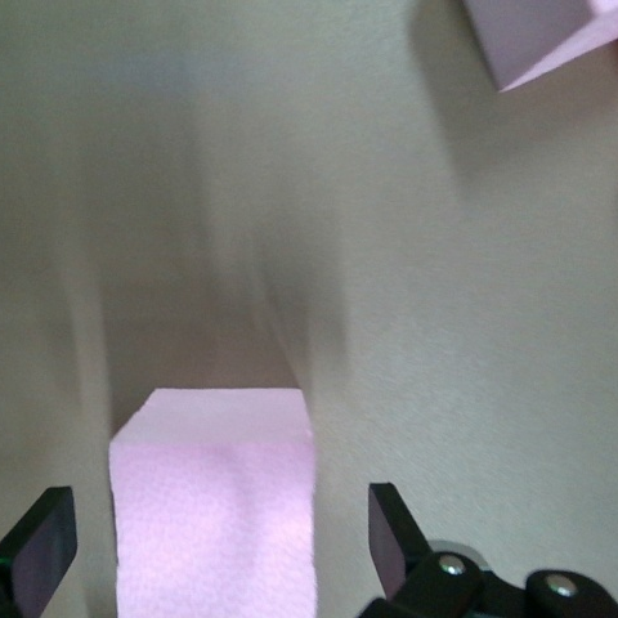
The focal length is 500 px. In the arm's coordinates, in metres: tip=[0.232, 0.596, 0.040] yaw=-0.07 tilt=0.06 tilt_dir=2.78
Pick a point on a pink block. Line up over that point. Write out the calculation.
Pink block: at (214, 466)
Going straight down, the gripper lands at: (222, 492)
Offset right in the image: about 0.001 m
Offset up in the image: about 0.018 m
Image right, in the arm's axes = (cos(yaw), sin(yaw)) = (cos(-0.07), sin(-0.07)) = (0.998, -0.070)
Image up, in the arm's axes = (-sin(yaw), cos(yaw)) = (0.070, 0.998)
Move = offset right * image right + offset up * image up = 0.001 * (0.998, -0.070) + 0.018 * (0.070, 0.998) = (0.002, 0.018) m
New position = tip + move = (0.232, 0.596) + (0.002, 0.018) = (0.234, 0.614) m
Distance to move = sqrt(0.002^2 + 0.018^2) = 0.018 m
Lined up before moving (within 0.02 m)? 0.018 < 0.02, so yes
